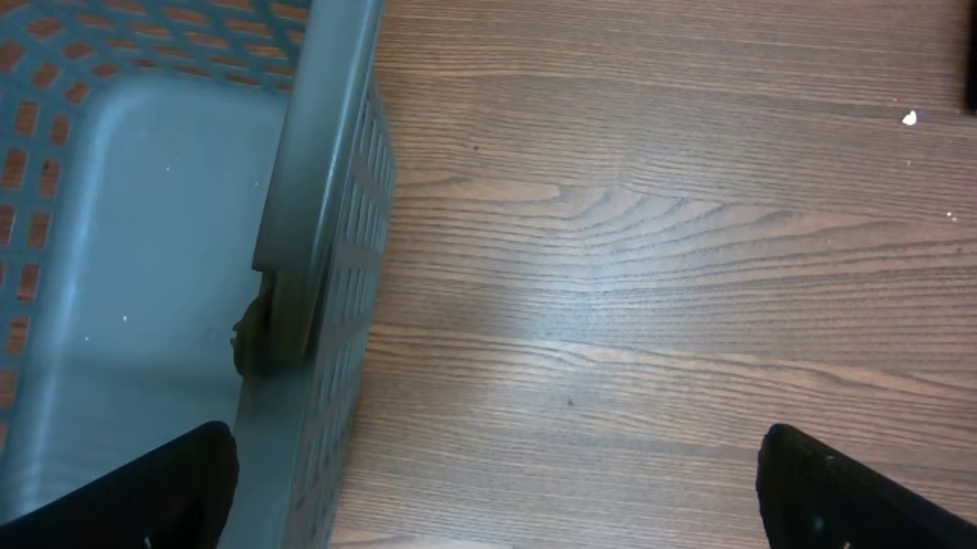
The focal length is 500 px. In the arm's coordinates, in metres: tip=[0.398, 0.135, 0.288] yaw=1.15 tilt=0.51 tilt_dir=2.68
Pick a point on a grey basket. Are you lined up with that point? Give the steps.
Grey basket: at (161, 92)
Going straight down, the gripper lands at: (482, 337)
Offset right in the image ~ -0.254 m
Offset up in the image ~ 0.191 m
Image right, in the arm's axes = (cos(yaw), sin(yaw)) = (cos(1.15), sin(1.15)) = (0.408, 0.913)
Image up, in the arm's axes = (-sin(yaw), cos(yaw)) = (-0.913, 0.408)
Move = offset right * image right + offset up * image up = -0.254 * (0.408, 0.913) + 0.191 * (-0.913, 0.408) = (-0.278, -0.154) m
New position = tip + move = (0.398, 0.135) + (-0.278, -0.154) = (0.120, -0.019) m
Distance to move = sqrt((-0.278)**2 + (-0.154)**2) = 0.318 m
Lined up (within 0.02 m)? 0.318 >= 0.02, so no
